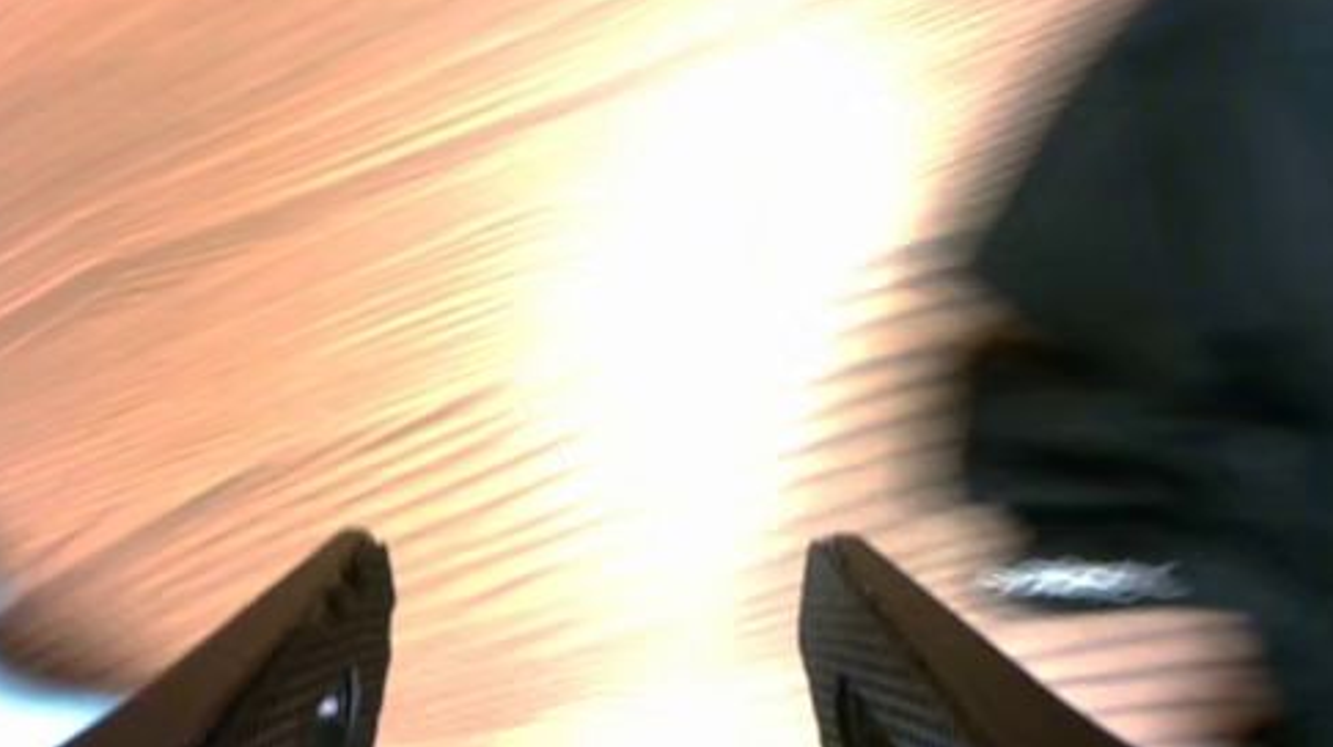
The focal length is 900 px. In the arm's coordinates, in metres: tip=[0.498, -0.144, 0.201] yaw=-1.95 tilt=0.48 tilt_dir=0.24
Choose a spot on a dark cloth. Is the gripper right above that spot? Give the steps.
Dark cloth: at (1227, 407)
Spot straight below the gripper: (778, 336)
Error right in the picture ≈ 0.126 m
Error up in the picture ≈ -0.014 m
Picture right, in the arm's axes = (cos(yaw), sin(yaw)) = (cos(-1.95), sin(-1.95)) = (-0.370, -0.929)
Picture up, in the arm's axes = (-sin(yaw), cos(yaw)) = (0.929, -0.370)
Move = error right × picture right + error up × picture up = 0.126 × (-0.370, -0.929) + (-0.014) × (0.929, -0.370) = (-0.060, -0.112) m
New position = tip + move = (0.498, -0.144) + (-0.060, -0.112) = (0.438, -0.256) m
Length of the move = √((-0.060)² + (-0.112)²) = 0.127 m
Lined up (within 0.02 m)? 0.127 ≥ 0.02, so no
